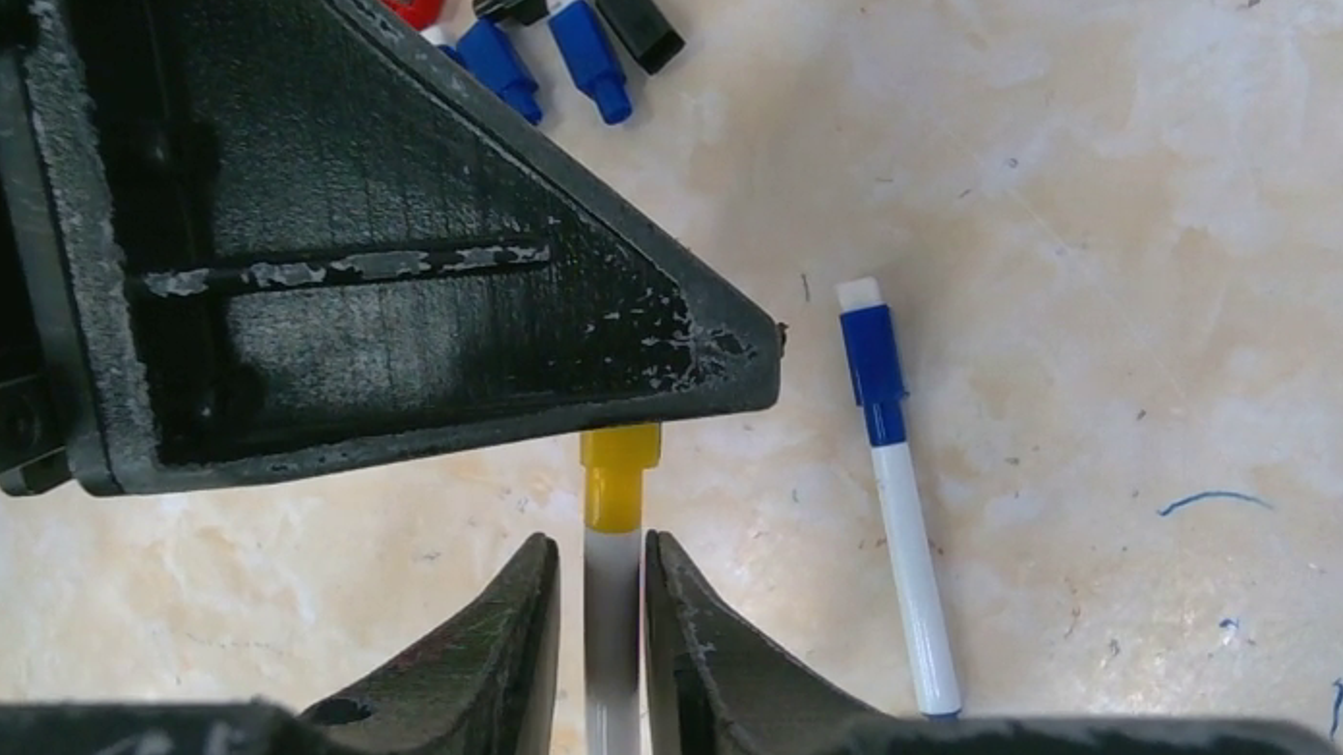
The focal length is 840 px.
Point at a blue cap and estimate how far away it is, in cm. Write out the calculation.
Pixel: (489, 56)
Edge pixels: (469, 30), (540, 119)
Size in pixels = sqrt((540 - 469)^2 + (119 - 30)^2) = 114 px
Physical size: about 3.5 cm
Depth = focal length * physical size / size in pixels = 840 * 3.5 / 114 = 25.8 cm
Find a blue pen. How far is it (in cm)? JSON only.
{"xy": [866, 315], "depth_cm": 20.0}
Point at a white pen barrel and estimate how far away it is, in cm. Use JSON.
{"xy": [893, 466], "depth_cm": 20.3}
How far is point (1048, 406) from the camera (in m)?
0.20
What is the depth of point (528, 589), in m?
0.11
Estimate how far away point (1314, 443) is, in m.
0.18
